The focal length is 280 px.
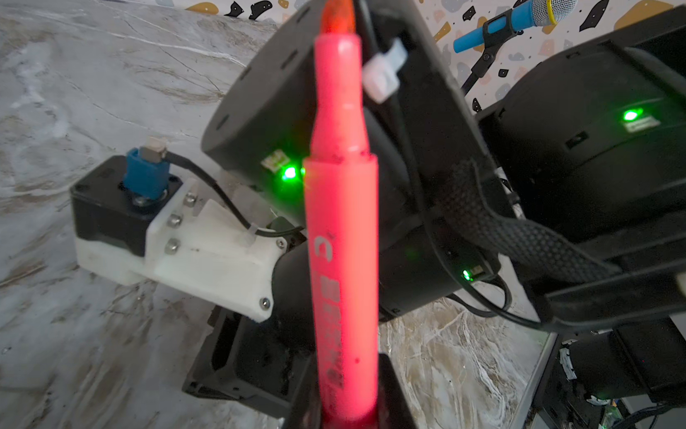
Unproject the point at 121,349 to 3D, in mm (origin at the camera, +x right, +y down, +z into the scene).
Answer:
(-155, 88, 204)

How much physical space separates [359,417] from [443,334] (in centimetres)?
28.4

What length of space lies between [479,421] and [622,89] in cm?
30.0

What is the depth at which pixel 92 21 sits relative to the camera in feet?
1.224

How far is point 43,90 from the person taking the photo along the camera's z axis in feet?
0.955

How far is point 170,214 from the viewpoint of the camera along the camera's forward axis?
0.121 meters

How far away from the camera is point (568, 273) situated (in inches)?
3.31

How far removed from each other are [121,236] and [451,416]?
299 millimetres

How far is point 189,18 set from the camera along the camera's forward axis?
0.464 metres

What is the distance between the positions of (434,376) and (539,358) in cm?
17.3

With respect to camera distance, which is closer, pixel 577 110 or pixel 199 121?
pixel 577 110

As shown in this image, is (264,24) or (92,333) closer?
(92,333)

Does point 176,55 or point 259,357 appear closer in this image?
point 259,357

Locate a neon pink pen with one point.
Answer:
[341, 232]

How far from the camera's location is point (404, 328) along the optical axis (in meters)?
0.298

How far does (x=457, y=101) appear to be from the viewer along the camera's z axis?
0.233ft

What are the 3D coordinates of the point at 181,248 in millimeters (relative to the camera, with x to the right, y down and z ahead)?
(-73, 14, 130)

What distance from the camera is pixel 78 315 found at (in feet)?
0.673
